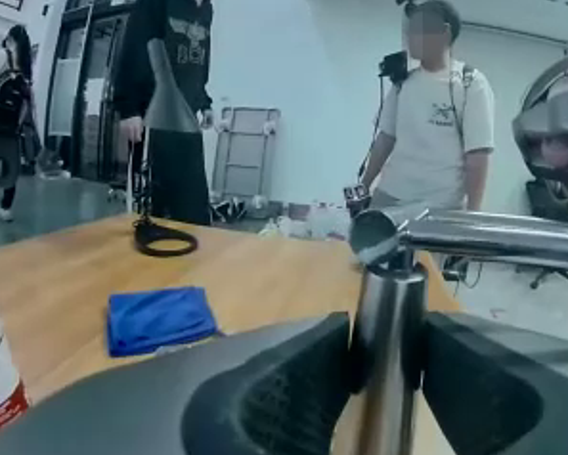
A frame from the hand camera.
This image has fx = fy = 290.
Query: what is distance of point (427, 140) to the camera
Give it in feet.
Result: ~3.2ft
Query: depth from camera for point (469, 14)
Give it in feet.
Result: ~6.4ft
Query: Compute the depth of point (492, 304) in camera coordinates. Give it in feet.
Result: ~5.7ft
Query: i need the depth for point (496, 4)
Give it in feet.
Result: ~5.9ft
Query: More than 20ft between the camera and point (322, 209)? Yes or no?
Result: No
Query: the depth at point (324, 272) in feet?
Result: ~2.2ft
